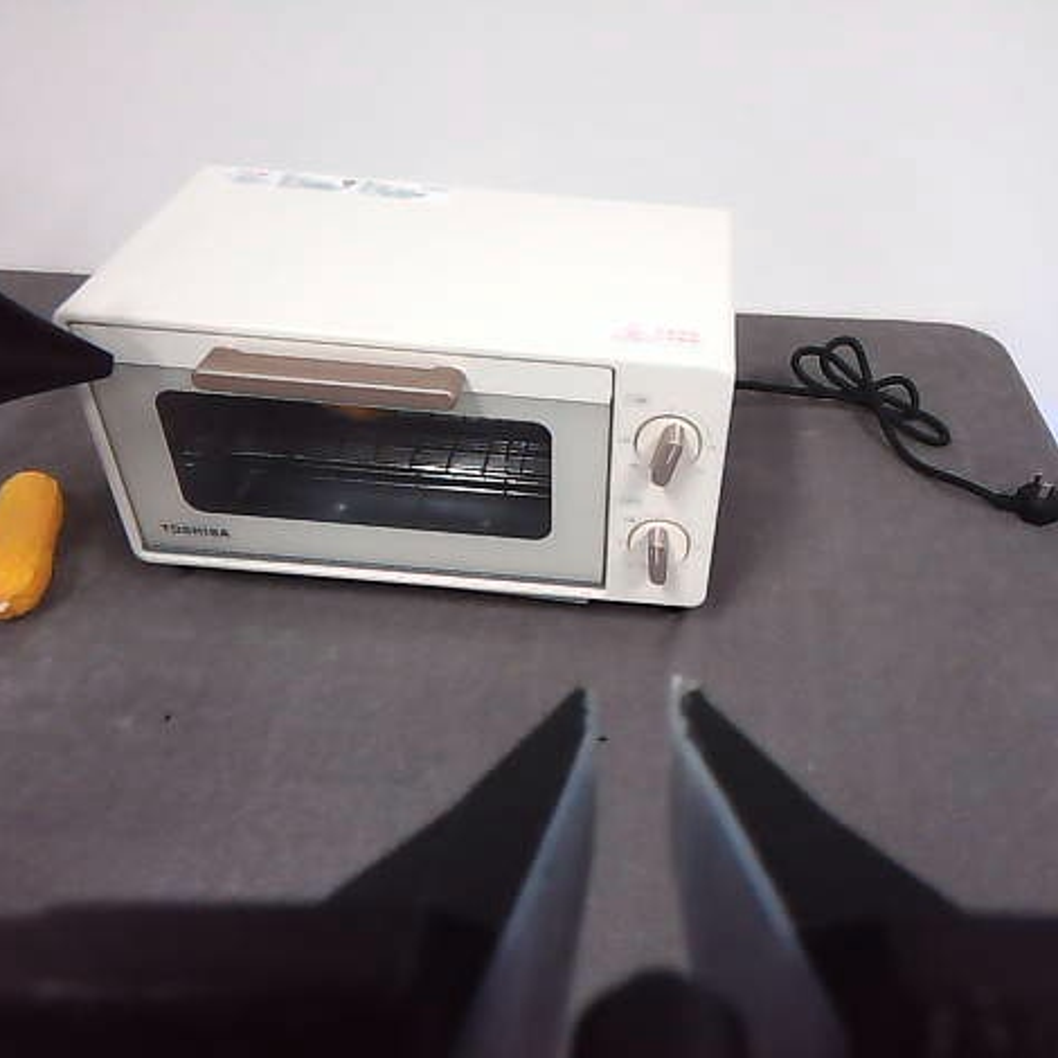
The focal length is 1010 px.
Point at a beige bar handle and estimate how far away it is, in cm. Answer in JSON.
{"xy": [230, 370], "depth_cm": 52.7}
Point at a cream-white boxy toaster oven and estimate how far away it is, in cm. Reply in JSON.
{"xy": [381, 381], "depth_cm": 52.7}
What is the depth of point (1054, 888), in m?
0.546
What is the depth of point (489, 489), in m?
0.611
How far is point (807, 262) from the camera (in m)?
0.990
